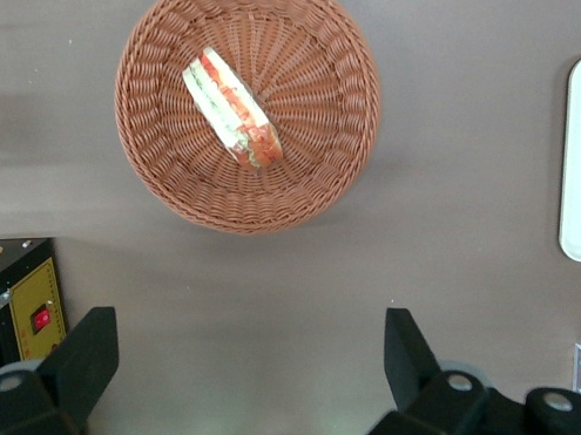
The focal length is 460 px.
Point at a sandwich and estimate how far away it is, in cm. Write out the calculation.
Location: (230, 107)
Edge pixels: (211, 125), (252, 96)
Size in pixels = √((252 - 211)² + (125 - 96)²) = 50 px
Actual size ≈ 5.3 cm
Depth = focal length · actual size / size in pixels = 460 · 5.3 / 50 = 48.8 cm
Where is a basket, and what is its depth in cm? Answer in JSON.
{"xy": [309, 80], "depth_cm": 53.7}
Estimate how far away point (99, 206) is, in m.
0.591
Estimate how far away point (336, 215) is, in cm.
58.8
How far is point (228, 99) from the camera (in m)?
0.466
